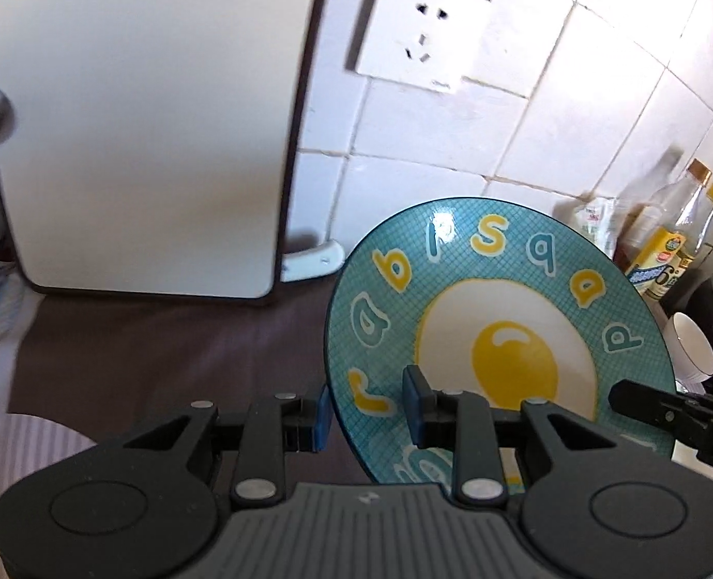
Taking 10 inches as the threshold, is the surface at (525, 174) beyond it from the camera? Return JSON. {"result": true}
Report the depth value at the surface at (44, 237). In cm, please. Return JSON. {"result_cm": 26.3}
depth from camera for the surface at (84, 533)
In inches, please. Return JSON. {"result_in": 1.6}
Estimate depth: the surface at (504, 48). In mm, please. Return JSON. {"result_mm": 264}
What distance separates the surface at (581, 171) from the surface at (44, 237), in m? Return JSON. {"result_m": 0.564}
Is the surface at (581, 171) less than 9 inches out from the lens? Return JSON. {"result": false}
